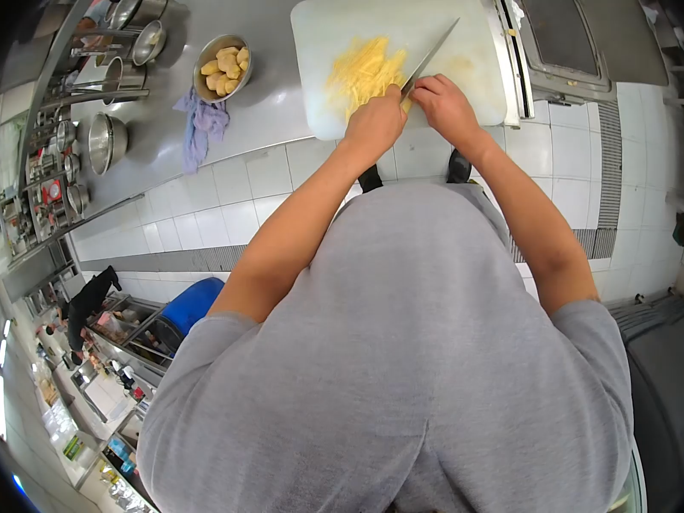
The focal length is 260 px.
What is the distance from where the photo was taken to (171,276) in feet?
7.803

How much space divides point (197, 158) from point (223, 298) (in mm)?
498

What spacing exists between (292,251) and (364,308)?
0.563ft

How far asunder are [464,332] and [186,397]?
0.725 ft

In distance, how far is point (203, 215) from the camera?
183.9 cm

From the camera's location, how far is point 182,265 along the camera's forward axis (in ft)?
7.192

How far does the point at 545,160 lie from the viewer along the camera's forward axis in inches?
41.10

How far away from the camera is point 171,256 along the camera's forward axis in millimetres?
2173

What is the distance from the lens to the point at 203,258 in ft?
6.924

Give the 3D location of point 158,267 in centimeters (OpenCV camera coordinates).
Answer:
(-195.7, 11.4, 229.4)

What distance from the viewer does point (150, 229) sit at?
2.066m

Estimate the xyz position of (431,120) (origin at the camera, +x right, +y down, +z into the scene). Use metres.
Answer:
(0.150, -0.233, 0.385)

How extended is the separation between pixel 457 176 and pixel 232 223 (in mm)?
1513

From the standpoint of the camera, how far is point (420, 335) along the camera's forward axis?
16.5 centimetres

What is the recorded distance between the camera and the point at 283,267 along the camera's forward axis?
344 millimetres

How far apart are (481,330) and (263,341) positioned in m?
0.169

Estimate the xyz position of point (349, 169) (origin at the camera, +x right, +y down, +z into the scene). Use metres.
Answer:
(0.010, -0.121, 0.353)
